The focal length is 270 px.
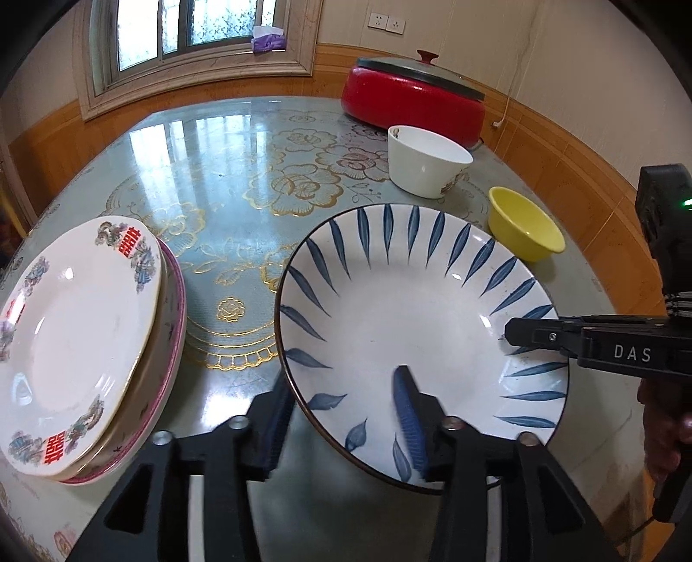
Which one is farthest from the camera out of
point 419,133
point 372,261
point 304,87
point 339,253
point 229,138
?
point 304,87

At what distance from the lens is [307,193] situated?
26.9 centimetres

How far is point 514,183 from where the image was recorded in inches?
16.59

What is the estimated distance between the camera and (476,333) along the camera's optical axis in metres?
0.18

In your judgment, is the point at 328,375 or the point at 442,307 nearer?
the point at 328,375

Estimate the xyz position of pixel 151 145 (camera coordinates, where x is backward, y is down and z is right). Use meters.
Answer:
(-0.334, -0.291, -0.363)

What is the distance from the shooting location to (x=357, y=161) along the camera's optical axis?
33.6 centimetres

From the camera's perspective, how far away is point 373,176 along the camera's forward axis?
0.31 meters

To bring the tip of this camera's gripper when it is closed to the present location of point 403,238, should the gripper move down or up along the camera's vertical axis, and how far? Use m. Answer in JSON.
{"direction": "up", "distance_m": 0.080}

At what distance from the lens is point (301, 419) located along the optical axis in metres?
0.14

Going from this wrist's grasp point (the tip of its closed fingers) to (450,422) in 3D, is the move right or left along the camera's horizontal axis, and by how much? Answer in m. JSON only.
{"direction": "right", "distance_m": 0.035}

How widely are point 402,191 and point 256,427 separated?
0.30m

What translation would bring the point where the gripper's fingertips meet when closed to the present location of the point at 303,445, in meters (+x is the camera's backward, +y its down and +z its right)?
(-0.002, 0.046, -0.023)

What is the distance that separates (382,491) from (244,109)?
27.88 inches

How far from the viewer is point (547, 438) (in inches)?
3.57

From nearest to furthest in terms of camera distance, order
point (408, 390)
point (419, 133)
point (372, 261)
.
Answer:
point (408, 390)
point (372, 261)
point (419, 133)

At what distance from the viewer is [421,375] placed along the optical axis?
0.516 feet

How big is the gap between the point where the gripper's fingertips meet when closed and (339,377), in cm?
1.1

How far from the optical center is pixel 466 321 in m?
0.18

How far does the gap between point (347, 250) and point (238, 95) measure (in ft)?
4.42

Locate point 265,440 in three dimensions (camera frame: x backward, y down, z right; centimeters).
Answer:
(-7.1, 4.3, -2.5)

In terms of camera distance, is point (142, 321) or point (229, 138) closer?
point (142, 321)

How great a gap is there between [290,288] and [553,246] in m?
0.30

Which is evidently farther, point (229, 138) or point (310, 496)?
point (229, 138)

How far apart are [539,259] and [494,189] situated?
10.1 cm

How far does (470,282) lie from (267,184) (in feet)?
0.77

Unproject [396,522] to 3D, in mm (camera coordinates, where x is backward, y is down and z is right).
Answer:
(-110, 126, 29)
